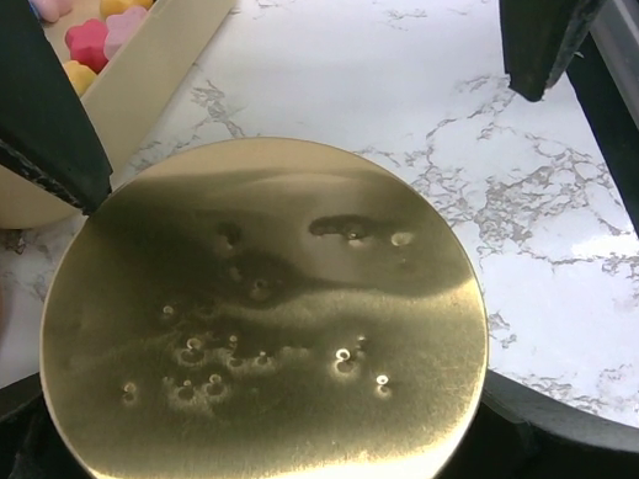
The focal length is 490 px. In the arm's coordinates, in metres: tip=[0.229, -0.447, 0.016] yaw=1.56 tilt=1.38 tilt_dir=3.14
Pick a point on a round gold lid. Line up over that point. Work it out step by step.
Round gold lid: pixel (264, 330)
Spot straight below the gripper: (267, 340)
Error right in the image: about 0.003 m
Error up in the image: about -0.022 m (measured parallel to the ground, though from here the point appears above the landing spot)
Image right, in the arm's axes = (cos(yaw), sin(yaw)) = (cos(1.56), sin(1.56)) = (0.011, 1.000)
Image up, in the arm's axes = (-sin(yaw), cos(yaw)) = (-1.000, 0.011)
Move = error right * image right + error up * image up = 0.003 * (0.011, 1.000) + (-0.022) * (-1.000, 0.011) = (0.022, 0.003) m
Goal = tip + move = (0.229, -0.447) + (0.022, 0.003) = (0.251, -0.444) m
Length of the move = sqrt(0.022^2 + 0.003^2) = 0.022 m
Lined up to begin with (within 0.02 m)? 0.022 >= 0.02, so no
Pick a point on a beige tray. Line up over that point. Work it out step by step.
Beige tray: pixel (124, 102)
Spot straight below the gripper: (267, 340)
Error right in the image: about -0.048 m
Error up in the image: about 0.079 m
Image right, in the arm's axes = (cos(yaw), sin(yaw)) = (cos(1.56), sin(1.56)) = (0.011, 1.000)
Image up, in the arm's axes = (-sin(yaw), cos(yaw)) = (-1.000, 0.011)
Move = error right * image right + error up * image up = -0.048 * (0.011, 1.000) + 0.079 * (-1.000, 0.011) = (-0.080, -0.047) m
Goal = tip + move = (0.229, -0.447) + (-0.080, -0.047) = (0.149, -0.494) m
Length of the move = sqrt((-0.080)^2 + (-0.047)^2) = 0.093 m
Lined up to begin with (within 0.02 m)? 0.093 >= 0.02, so no
